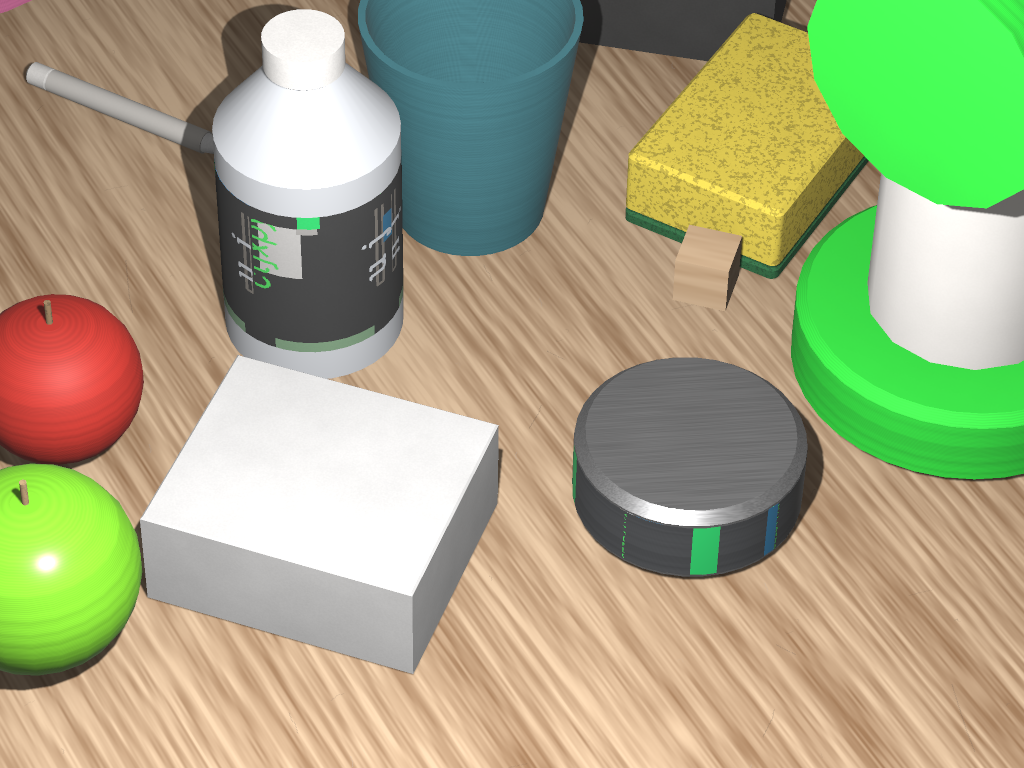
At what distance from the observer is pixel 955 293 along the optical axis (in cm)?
119.5

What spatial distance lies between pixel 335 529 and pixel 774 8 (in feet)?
1.139

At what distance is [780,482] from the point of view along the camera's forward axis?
3.870ft

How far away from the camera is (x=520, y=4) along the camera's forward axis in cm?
129.8

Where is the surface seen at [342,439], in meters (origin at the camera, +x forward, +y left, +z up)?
(1.179, 0.061, -0.020)

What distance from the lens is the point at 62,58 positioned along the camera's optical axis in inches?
54.82

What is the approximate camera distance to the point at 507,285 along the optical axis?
51.13 inches

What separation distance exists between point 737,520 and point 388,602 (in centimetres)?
13.1

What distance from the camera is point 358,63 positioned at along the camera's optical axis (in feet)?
4.569

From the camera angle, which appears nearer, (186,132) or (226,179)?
(226,179)

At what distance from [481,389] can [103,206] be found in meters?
0.184

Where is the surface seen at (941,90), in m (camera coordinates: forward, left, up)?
(1.113, -0.145, 0.099)

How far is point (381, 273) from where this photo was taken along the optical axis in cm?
123.9

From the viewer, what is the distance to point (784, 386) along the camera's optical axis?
126.1 cm

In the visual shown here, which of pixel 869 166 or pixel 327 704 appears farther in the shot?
pixel 869 166

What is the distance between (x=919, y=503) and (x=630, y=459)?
4.52 inches

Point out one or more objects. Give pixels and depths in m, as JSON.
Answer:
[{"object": "cup", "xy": [474, 129], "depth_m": 1.250}, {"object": "sponge", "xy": [745, 150], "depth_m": 1.302}]
